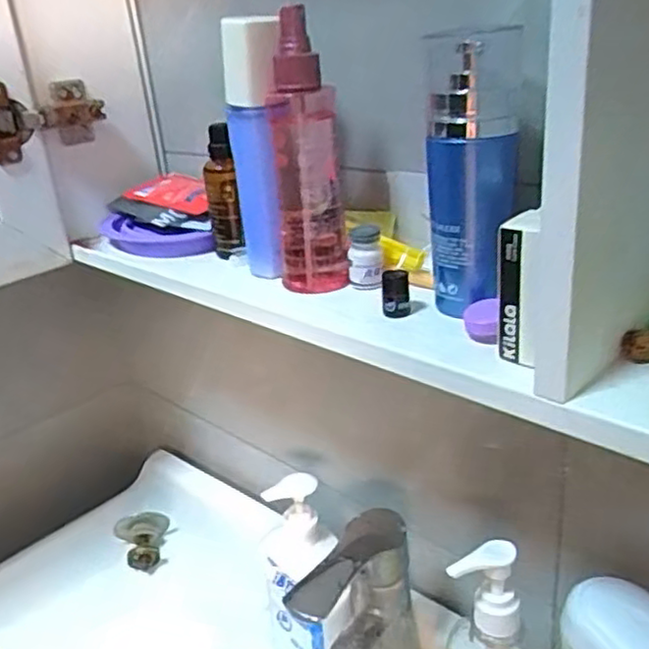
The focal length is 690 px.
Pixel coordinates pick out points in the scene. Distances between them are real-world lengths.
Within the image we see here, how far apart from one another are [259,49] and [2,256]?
0.288 meters

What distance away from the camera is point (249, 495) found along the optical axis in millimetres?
744

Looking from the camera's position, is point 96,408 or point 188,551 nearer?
point 188,551

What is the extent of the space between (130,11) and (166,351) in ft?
1.313

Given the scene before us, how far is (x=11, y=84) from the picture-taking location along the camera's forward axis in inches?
20.63

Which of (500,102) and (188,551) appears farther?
(188,551)

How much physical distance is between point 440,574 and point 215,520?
0.283 meters

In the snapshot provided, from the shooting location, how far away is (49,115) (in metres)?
0.541

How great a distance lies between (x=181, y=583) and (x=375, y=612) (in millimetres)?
314

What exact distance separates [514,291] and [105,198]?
0.417 metres

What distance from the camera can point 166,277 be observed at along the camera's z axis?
19.55 inches

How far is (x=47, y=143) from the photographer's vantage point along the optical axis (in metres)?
0.555

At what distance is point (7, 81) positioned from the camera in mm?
524

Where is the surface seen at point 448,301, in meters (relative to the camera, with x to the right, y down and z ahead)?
(0.069, -0.013, 0.382)

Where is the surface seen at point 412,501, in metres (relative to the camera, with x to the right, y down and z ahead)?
(0.073, 0.147, 0.570)

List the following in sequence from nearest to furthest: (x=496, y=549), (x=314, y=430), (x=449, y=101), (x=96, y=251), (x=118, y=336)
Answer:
(x=449, y=101), (x=496, y=549), (x=96, y=251), (x=314, y=430), (x=118, y=336)

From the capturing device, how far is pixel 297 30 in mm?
382

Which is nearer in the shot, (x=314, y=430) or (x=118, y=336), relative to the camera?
(x=314, y=430)

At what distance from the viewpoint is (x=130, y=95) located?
61.0 cm

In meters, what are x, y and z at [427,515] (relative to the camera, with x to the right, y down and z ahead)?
(0.085, 0.157, 0.563)

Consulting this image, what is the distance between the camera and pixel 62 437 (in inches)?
32.87

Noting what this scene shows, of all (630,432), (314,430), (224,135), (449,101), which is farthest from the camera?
(314,430)

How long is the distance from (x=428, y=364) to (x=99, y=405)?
2.012ft
